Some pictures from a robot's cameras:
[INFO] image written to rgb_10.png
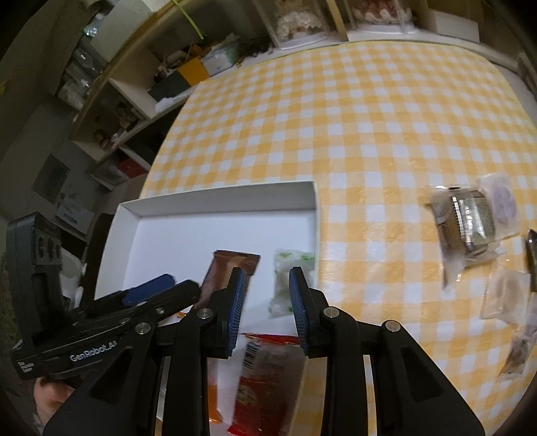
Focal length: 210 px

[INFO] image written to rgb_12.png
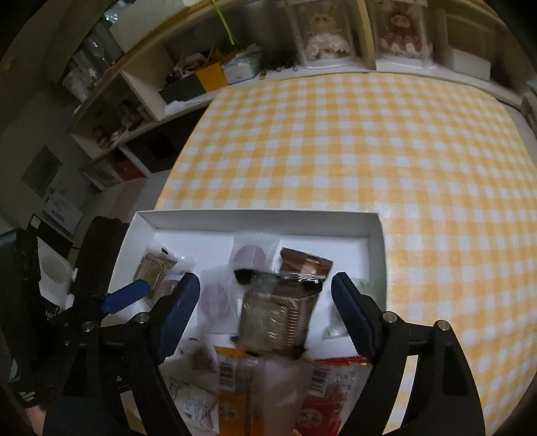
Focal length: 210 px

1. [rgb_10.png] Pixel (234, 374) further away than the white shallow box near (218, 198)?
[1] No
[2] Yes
[1] No
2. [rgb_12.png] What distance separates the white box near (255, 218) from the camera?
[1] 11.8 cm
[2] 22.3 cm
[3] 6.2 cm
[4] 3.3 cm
[2] 22.3 cm
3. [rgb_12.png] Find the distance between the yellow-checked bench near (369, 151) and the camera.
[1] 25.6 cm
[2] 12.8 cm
[1] 25.6 cm
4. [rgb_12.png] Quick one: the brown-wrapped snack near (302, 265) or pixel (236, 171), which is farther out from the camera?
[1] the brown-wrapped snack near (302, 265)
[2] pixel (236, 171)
[2] pixel (236, 171)
